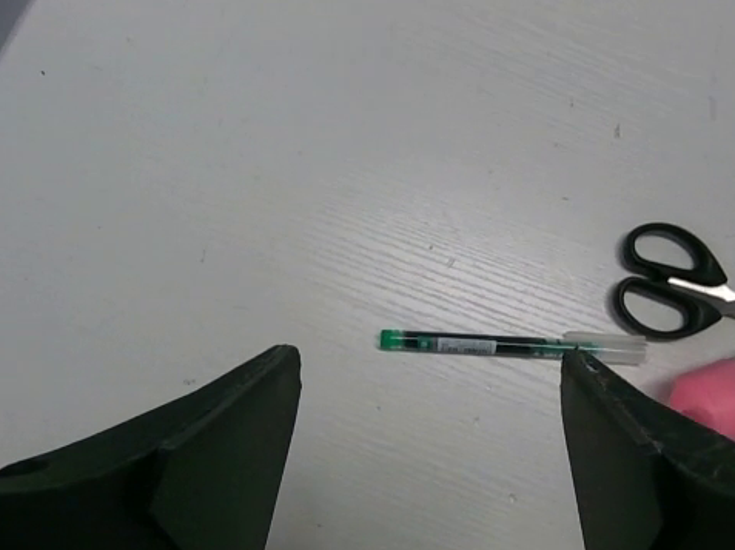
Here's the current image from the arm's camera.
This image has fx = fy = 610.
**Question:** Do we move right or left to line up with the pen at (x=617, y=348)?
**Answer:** right

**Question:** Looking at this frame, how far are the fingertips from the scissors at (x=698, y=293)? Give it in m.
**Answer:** ~0.235 m

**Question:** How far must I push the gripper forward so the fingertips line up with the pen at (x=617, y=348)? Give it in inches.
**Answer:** ~3.8 in

